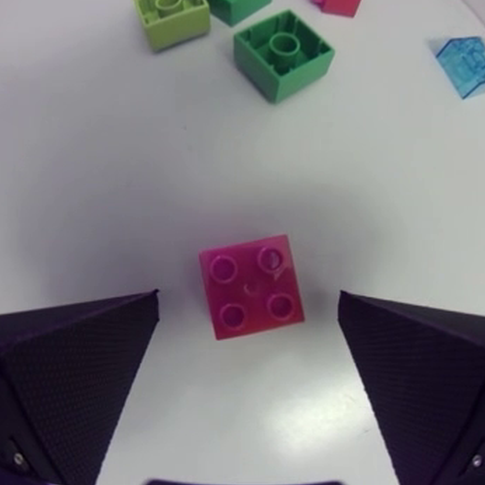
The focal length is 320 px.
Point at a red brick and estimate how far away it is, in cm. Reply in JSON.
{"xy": [253, 286], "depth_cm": 10.7}
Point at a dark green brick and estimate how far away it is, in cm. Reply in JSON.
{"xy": [283, 52], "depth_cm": 13.0}
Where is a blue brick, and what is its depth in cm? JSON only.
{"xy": [471, 63], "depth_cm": 13.0}
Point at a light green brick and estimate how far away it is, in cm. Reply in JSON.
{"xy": [171, 11], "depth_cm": 12.7}
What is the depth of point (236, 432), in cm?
11.4
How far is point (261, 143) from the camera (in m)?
0.136
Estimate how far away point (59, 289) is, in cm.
12.1
